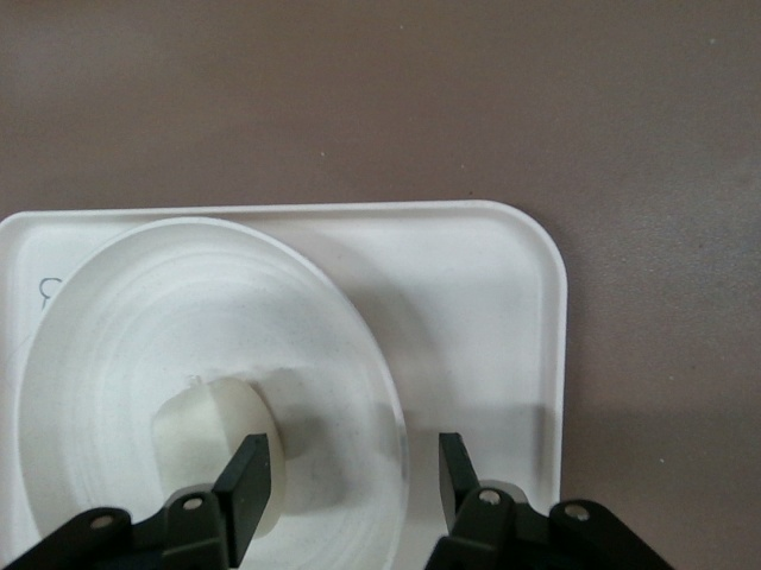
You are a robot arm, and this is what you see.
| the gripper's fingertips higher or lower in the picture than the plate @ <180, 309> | lower |
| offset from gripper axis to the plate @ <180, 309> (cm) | left: 8.7 and up: 4.2 |
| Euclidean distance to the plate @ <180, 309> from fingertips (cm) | 11.6 |
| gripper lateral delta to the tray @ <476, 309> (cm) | right: 4.8 |
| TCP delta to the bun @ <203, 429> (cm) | left: 6.0, up: 0.1 and forward: 1.9 |
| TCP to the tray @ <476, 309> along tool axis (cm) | 2.5 |
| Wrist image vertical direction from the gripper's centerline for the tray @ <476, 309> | up |
